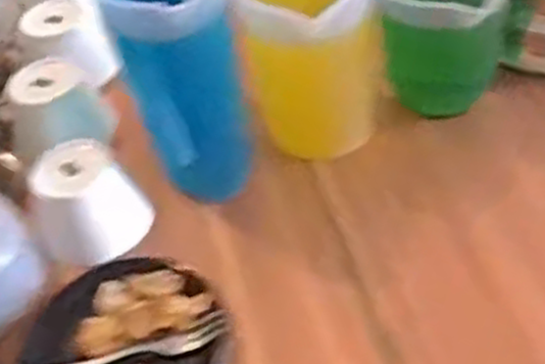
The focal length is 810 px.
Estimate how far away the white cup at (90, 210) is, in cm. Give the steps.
Endpoints: (44, 151), (125, 254)
Actual span ~ 10.3 cm
Apparent span = sqrt((125 - 44)**2 + (254 - 151)**2) = 131 px
Depth = focal length * actual span / apparent span = 810 * 10.3 / 131 = 63.7 cm
